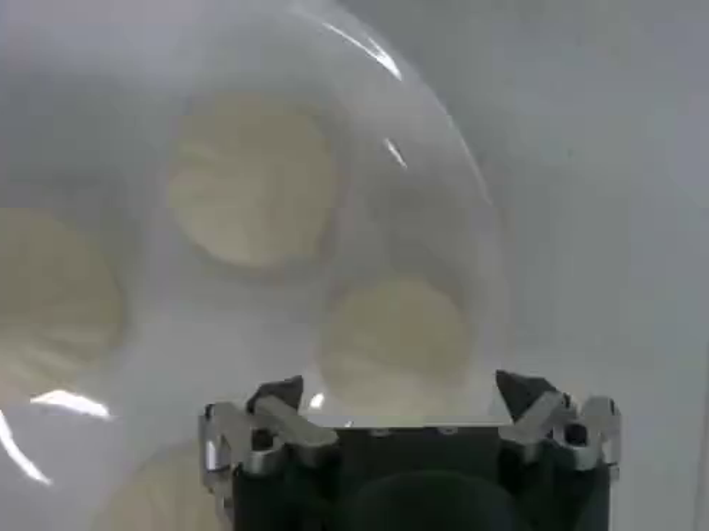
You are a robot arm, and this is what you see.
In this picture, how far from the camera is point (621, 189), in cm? 29.7cm
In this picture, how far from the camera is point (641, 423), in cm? 30.9cm
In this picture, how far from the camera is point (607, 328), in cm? 29.8cm
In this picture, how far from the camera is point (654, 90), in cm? 30.2cm
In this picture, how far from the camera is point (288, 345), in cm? 24.1cm
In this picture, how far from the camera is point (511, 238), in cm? 27.7cm
